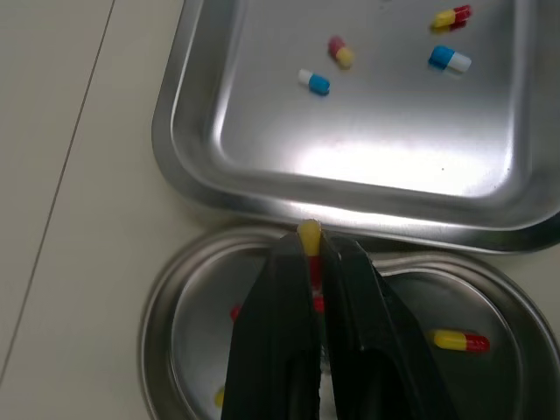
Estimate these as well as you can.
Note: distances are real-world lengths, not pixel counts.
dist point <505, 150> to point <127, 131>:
0.21 m
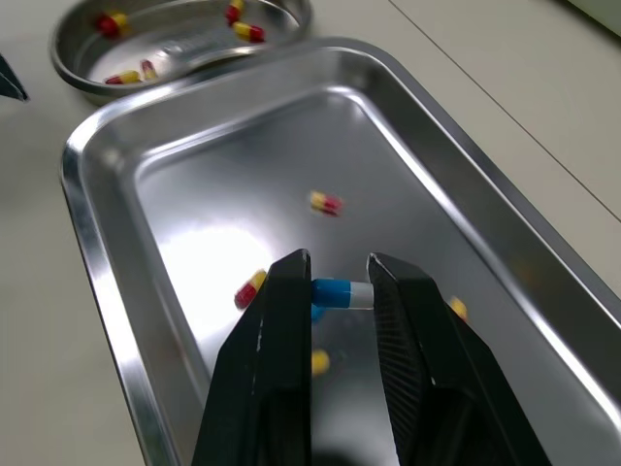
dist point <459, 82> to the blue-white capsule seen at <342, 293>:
0.24 m
